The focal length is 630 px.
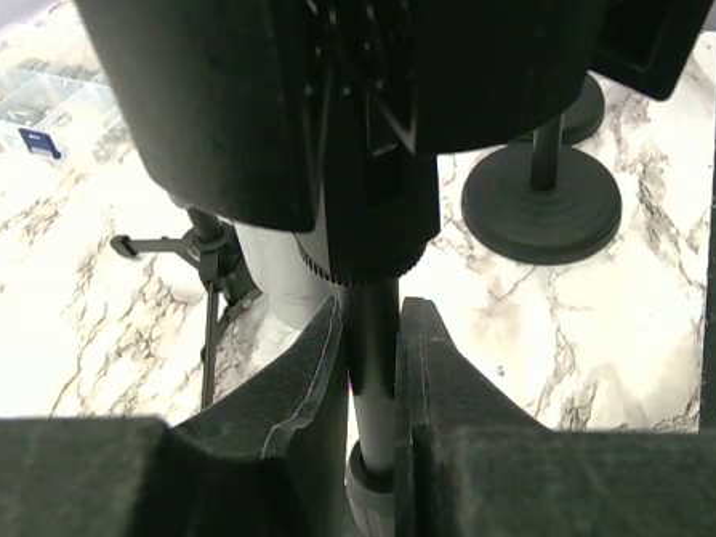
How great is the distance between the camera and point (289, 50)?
60 millimetres

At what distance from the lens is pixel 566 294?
383 mm

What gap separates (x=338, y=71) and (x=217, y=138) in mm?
16

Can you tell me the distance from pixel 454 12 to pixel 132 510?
50 mm

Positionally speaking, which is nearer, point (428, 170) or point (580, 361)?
point (428, 170)

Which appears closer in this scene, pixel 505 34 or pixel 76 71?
pixel 505 34

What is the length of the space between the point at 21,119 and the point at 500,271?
1.398 ft

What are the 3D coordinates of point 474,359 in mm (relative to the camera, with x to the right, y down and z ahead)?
(68, 53, 362)

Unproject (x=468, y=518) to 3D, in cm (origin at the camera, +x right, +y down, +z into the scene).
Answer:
(0.6, 1.3, 3.3)

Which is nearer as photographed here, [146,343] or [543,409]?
[543,409]

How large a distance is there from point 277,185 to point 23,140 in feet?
1.697

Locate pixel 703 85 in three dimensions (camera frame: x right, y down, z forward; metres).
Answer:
(0.294, -0.155, 0.502)

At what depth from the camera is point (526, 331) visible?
0.369 metres

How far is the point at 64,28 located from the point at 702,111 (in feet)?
2.111

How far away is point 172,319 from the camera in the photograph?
40.7 centimetres

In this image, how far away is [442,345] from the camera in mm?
110

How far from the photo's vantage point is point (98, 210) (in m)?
0.484

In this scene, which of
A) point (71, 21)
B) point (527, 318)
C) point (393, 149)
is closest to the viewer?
point (393, 149)

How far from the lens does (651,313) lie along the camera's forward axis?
366 millimetres

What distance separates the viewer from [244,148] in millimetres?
68

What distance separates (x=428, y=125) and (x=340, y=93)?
0.57 inches

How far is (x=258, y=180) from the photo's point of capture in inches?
2.82

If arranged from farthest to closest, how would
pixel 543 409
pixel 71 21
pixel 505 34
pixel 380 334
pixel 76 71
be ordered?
pixel 71 21 → pixel 76 71 → pixel 543 409 → pixel 380 334 → pixel 505 34
